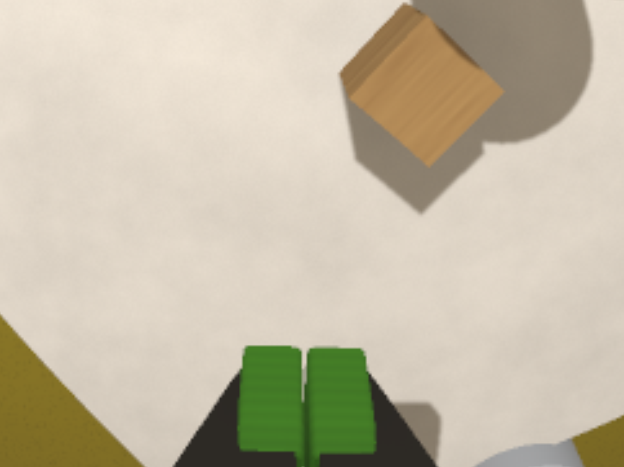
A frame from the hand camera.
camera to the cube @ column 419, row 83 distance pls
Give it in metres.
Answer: Around 0.186 m.
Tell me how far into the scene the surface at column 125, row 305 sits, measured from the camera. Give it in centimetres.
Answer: Around 26.2 cm.
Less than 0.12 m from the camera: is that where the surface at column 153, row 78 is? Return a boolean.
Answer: False
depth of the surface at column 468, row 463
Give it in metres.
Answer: Around 0.322 m.
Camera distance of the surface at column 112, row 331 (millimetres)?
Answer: Around 268 mm.
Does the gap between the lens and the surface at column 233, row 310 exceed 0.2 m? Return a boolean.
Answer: True
